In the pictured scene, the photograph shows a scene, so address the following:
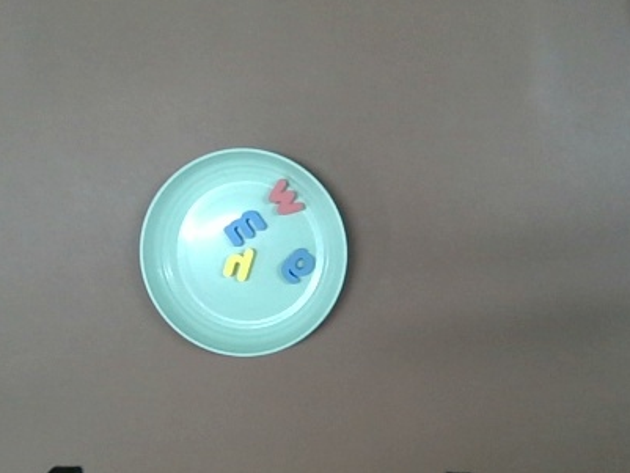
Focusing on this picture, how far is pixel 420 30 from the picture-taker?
600mm

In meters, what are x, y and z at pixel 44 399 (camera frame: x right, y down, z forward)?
(-0.283, 0.171, 0.620)

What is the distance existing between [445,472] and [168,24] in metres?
0.527

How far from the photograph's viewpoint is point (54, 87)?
2.004ft

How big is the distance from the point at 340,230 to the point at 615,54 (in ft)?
1.027

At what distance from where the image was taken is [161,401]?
61.6 cm

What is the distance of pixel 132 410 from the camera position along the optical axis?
2.026 ft

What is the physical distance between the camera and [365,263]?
607 mm

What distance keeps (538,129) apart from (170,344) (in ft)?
1.385

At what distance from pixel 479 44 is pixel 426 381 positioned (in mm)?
333

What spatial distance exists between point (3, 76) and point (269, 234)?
311 mm

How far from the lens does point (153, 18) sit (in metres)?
0.607

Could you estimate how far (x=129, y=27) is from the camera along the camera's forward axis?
0.607 m

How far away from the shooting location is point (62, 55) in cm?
61.0

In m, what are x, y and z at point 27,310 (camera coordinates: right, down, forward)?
(-0.297, 0.076, 0.617)

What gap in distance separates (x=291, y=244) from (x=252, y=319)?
0.085 meters

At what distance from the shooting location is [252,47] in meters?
0.605

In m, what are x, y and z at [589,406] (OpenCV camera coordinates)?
(0.276, 0.171, 0.604)
